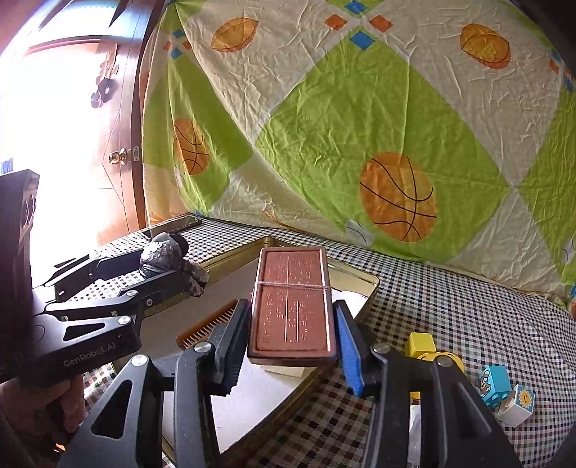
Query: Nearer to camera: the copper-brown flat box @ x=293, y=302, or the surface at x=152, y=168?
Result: The copper-brown flat box @ x=293, y=302
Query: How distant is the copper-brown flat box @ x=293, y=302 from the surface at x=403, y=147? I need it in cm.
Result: 34.6cm
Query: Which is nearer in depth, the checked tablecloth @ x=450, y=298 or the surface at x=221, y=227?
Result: The checked tablecloth @ x=450, y=298
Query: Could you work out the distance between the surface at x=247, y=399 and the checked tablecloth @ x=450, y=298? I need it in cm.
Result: 34.2cm
